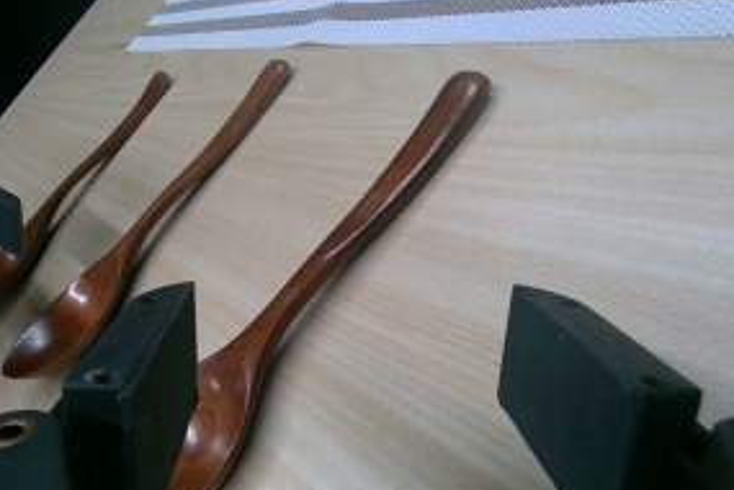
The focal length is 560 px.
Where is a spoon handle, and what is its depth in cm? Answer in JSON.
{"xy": [454, 112], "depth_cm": 17.4}
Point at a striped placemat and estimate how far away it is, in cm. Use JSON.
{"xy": [233, 9], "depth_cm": 34.6}
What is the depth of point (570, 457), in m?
0.077
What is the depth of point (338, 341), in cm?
16.2
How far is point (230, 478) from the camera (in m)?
0.159
